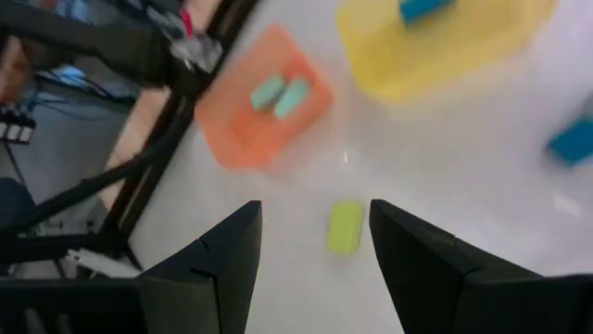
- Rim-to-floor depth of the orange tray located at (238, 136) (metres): 0.063 m
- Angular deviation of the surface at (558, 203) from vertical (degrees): 90°
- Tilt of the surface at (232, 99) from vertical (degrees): 15°
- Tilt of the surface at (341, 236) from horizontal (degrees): 8°
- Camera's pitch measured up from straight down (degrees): 31°
